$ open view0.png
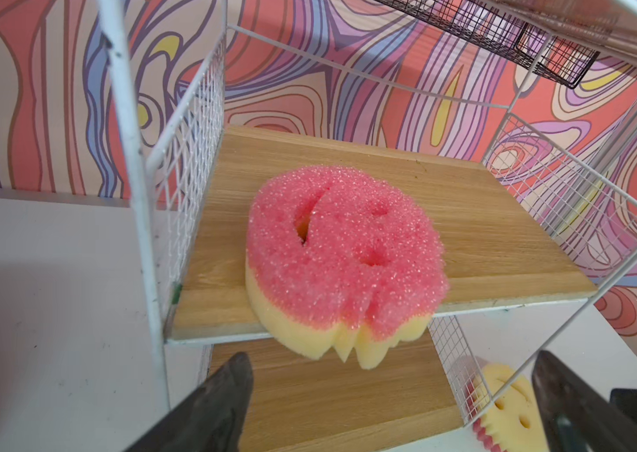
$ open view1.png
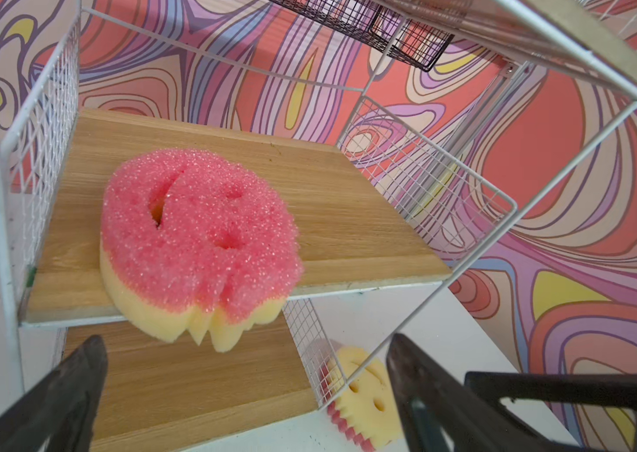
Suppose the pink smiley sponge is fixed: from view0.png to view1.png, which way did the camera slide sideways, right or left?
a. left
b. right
b. right
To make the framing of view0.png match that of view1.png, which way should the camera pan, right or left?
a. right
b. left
a. right
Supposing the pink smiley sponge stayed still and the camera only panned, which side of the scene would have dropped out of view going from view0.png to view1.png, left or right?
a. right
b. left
b. left
